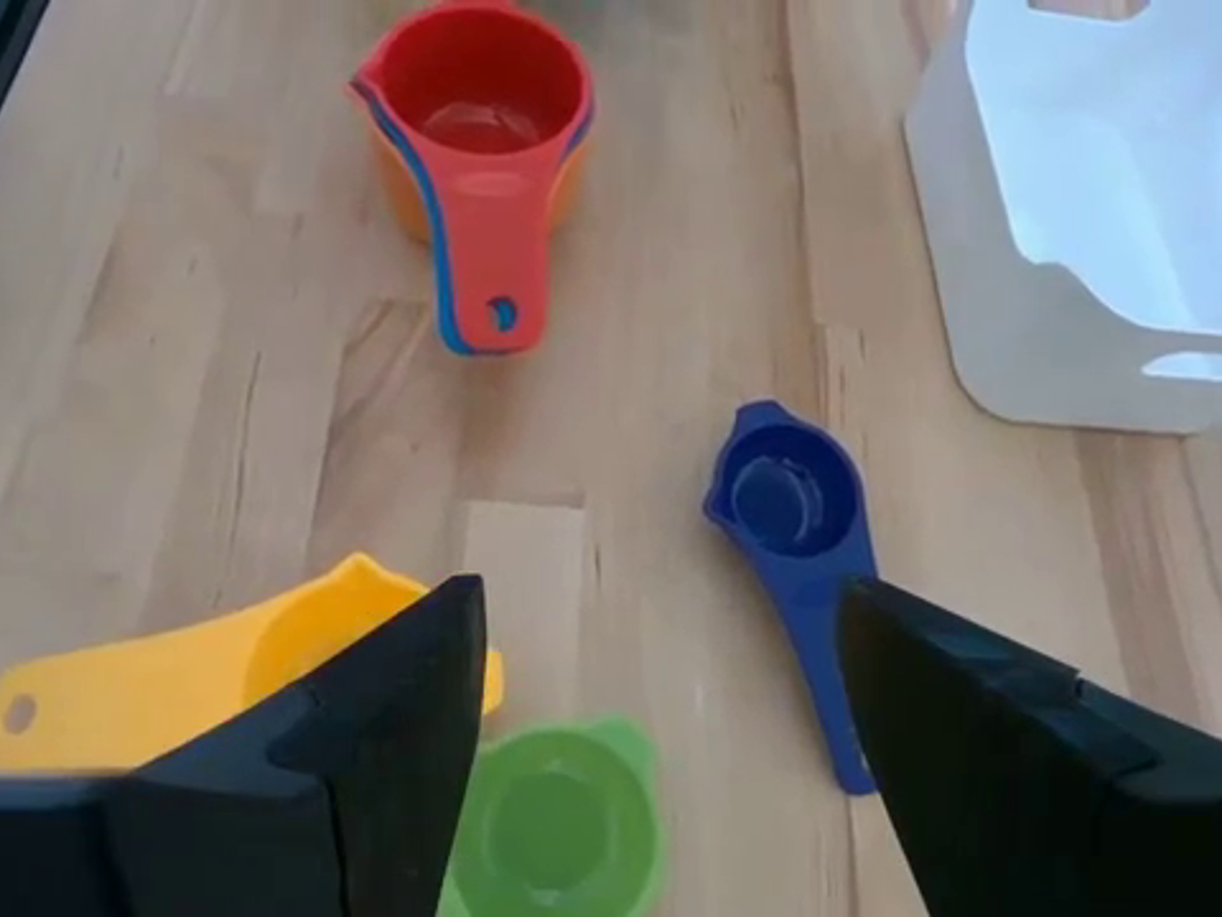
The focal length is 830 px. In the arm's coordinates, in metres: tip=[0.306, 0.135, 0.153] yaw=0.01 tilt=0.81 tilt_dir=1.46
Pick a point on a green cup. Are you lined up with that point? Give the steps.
Green cup: pixel (548, 816)
Going straight down, the gripper lands at: (567, 737)
Offset right in the image ≈ -0.004 m
Offset up in the image ≈ -0.021 m
Image right, in the arm's axes = (cos(yaw), sin(yaw)) = (cos(0.01), sin(0.01)) = (1.000, 0.010)
Image up, in the arm's axes = (-sin(yaw), cos(yaw)) = (-0.010, 1.000)
Move = offset right * image right + offset up * image up = -0.004 * (1.000, 0.010) + (-0.021) * (-0.010, 1.000) = (-0.004, -0.021) m
New position = tip + move = (0.306, 0.135) + (-0.004, -0.021) = (0.302, 0.114) m
Length of the move = sqrt((-0.004)^2 + (-0.021)^2) = 0.021 m
Lined up (within 0.02 m)? 0.021 >= 0.02, so no
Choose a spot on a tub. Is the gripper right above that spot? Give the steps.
Tub: pixel (1032, 281)
Going straight down, the gripper lands at: (567, 737)
Offset right in the image ≈ 0.162 m
Offset up in the image ≈ 0.155 m
Image right, in the arm's axes = (cos(yaw), sin(yaw)) = (cos(0.01), sin(0.01)) = (1.000, 0.010)
Image up, in the arm's axes = (-sin(yaw), cos(yaw)) = (-0.010, 1.000)
Move = offset right * image right + offset up * image up = 0.162 * (1.000, 0.010) + 0.155 * (-0.010, 1.000) = (0.160, 0.157) m
New position = tip + move = (0.306, 0.135) + (0.160, 0.157) = (0.466, 0.292) m
Length of the move = sqrt(0.160^2 + 0.157^2) = 0.224 m
Lined up (within 0.02 m)? 0.224 >= 0.02, so no
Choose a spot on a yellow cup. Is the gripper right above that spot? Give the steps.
Yellow cup: pixel (204, 686)
Going straight down, the gripper lands at: (567, 737)
Offset right in the image ≈ -0.102 m
Offset up in the image ≈ 0.010 m
Image right, in the arm's axes = (cos(yaw), sin(yaw)) = (cos(0.01), sin(0.01)) = (1.000, 0.010)
Image up, in the arm's axes = (-sin(yaw), cos(yaw)) = (-0.010, 1.000)
Move = offset right * image right + offset up * image up = -0.102 * (1.000, 0.010) + 0.010 * (-0.010, 1.000) = (-0.102, 0.009) m
New position = tip + move = (0.306, 0.135) + (-0.102, 0.009) = (0.204, 0.144) m
Length of the move = sqrt((-0.102)^2 + 0.009^2) = 0.102 m
Lined up (within 0.02 m)? 0.102 >= 0.02, so no
